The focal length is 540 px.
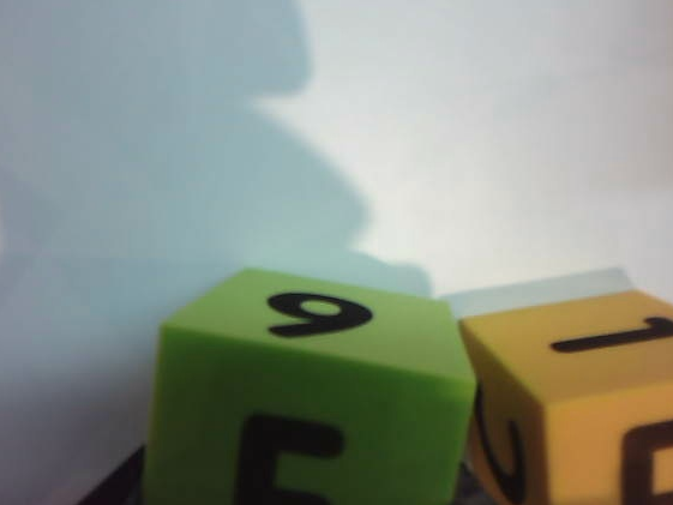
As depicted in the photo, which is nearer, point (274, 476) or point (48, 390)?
point (274, 476)

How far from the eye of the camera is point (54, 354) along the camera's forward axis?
0.137 m

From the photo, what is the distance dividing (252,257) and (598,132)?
0.093 meters

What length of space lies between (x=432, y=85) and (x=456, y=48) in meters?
0.010

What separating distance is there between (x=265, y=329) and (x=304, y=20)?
7.5 cm

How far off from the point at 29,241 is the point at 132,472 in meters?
0.069

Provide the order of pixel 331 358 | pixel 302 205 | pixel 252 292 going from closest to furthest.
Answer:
pixel 331 358, pixel 252 292, pixel 302 205

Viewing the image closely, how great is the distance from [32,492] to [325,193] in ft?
0.355

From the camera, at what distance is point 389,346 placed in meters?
0.093

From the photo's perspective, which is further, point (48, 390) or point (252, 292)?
point (48, 390)

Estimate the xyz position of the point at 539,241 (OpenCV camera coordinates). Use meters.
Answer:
(0.053, -0.003, 0.142)

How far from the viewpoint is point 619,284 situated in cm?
14.7

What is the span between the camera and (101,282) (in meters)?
0.134

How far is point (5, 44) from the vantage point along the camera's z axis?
0.400 feet

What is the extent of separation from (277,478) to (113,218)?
0.250 ft

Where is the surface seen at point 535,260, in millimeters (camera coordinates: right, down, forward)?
(53, 2, 143)

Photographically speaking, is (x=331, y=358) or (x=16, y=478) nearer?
(x=331, y=358)

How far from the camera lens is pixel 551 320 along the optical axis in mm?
135

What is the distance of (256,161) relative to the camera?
132 millimetres

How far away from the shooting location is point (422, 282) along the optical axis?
142 millimetres

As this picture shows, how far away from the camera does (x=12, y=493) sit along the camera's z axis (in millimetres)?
143

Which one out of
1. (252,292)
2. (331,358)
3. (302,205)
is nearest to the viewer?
(331,358)

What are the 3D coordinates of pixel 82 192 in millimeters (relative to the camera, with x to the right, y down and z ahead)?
(-60, -14, 130)
